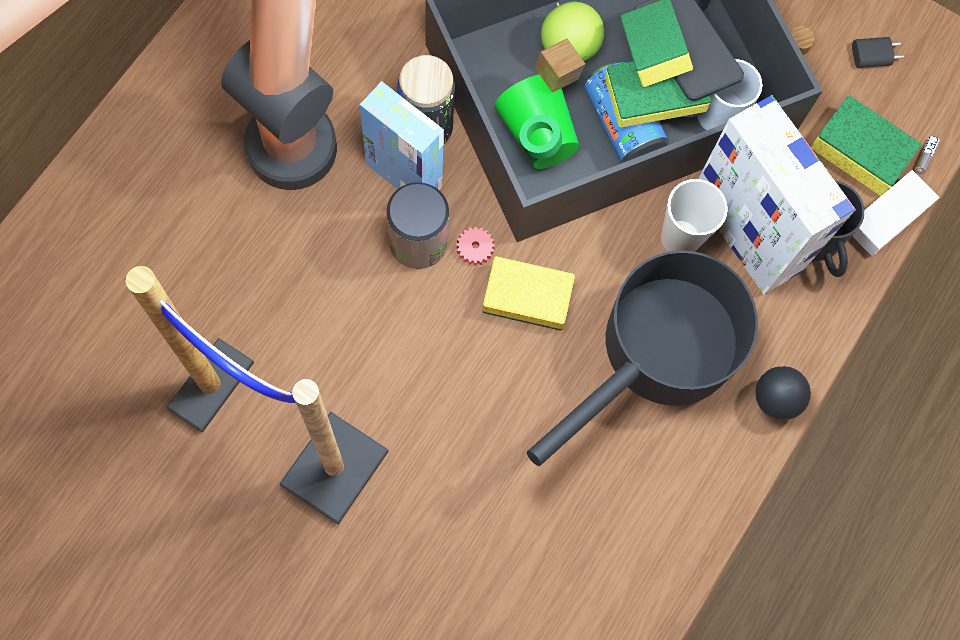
(1) Depth estimate for pixel (x=370, y=153), please.
Solution: 161 cm
(2) What's the distance to the sponge located at (x=528, y=293) from the camera position?
Solution: 158 cm
(3) From this vantage point, how far off is the ball located at (x=783, y=393)?
Solution: 153 cm
(4) What's the z-distance of pixel (x=247, y=377) from the camera?
Solution: 133 cm
(5) Give me the range from the camera to pixel (x=132, y=309).
Solution: 159 cm
(6) Which one's nearer, pixel (x=787, y=4) or pixel (x=314, y=407)?
Solution: pixel (x=314, y=407)
(7) what depth is the jar located at (x=429, y=90) at
Solution: 154 cm
